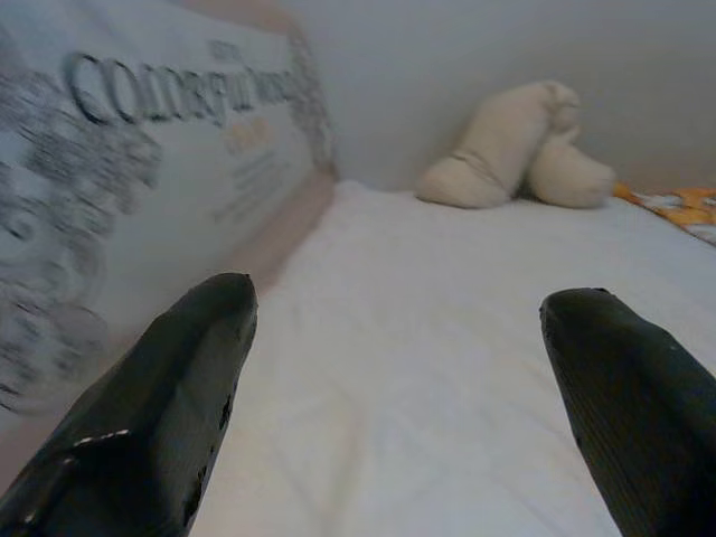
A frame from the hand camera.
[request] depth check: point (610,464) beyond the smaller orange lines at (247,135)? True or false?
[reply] False.
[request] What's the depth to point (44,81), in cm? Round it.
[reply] 35 centimetres.
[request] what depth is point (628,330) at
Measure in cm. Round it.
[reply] 8 centimetres.
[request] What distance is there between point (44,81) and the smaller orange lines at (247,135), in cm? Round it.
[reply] 38 centimetres.
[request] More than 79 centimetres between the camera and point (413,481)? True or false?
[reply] False.
